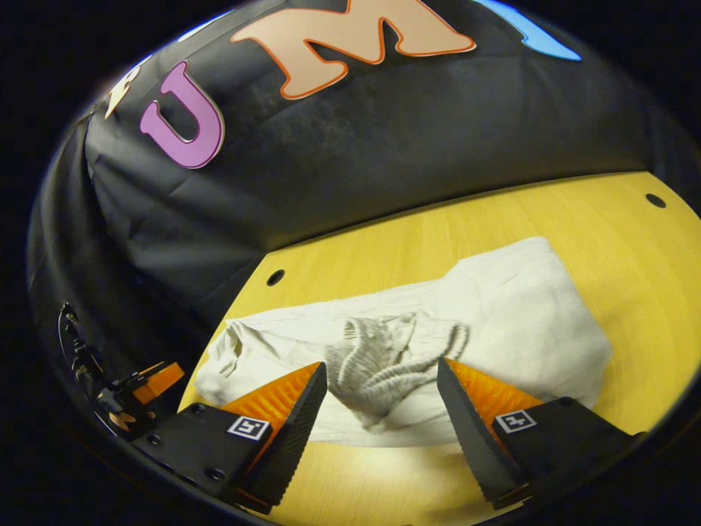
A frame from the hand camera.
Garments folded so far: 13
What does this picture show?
A gripper's two fingers are poised over a pale garment with a gathered elastic section, lying on a yellowish wooden surface.
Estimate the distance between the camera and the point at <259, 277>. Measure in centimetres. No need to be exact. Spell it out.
Sixty-two centimetres
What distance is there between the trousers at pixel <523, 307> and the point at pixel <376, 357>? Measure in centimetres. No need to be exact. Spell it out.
Fourteen centimetres
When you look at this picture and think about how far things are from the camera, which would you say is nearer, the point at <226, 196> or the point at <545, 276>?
The point at <545, 276>
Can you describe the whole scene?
A pale piece of clothing lies on a light wooden table, its gathered elastic part bunched up between two black and orange gripper fingers. Behind the table hangs a black covering decorated with large colourful letters. Another piece of black and orange equipment is visible at the left, and the wide-angle view fades to black at the corners.
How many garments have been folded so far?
13 garments
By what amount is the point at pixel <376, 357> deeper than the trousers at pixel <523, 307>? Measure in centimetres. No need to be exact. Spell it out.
Four centimetres
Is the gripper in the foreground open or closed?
Open
